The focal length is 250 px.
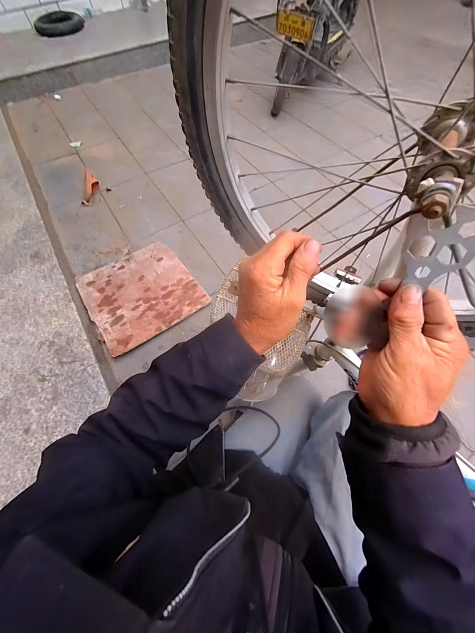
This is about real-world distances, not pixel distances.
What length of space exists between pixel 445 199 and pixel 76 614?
0.299m

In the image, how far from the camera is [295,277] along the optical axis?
0.742 feet

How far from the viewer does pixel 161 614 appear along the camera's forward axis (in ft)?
0.375

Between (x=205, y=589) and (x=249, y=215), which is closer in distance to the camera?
(x=205, y=589)

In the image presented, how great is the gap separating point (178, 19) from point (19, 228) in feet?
4.119

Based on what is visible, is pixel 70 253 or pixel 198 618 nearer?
pixel 198 618

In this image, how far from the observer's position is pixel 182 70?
0.700 ft

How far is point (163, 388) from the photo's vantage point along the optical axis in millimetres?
269

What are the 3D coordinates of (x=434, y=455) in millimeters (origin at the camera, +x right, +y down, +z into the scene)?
(147, 104, 188)

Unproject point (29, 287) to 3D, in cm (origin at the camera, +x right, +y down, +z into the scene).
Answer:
(-78.2, -11.1, 94.3)

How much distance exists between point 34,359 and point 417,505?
3.307 feet

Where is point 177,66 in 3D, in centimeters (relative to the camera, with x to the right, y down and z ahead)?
(-5.1, -21.2, 21.3)

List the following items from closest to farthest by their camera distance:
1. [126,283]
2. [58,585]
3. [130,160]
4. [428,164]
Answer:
[58,585], [428,164], [126,283], [130,160]

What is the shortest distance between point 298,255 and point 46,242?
120.3 centimetres

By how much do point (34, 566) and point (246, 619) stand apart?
14.9cm

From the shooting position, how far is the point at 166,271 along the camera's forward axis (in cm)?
113.8

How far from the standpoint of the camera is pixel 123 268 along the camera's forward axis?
1139 mm

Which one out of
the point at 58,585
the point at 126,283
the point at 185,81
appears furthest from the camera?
the point at 126,283

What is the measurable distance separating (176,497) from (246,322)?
0.585ft

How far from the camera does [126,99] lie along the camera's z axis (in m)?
1.731

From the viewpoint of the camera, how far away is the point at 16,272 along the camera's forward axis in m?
0.968

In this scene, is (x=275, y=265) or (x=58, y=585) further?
(x=275, y=265)

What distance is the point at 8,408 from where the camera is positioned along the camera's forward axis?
72.7 cm
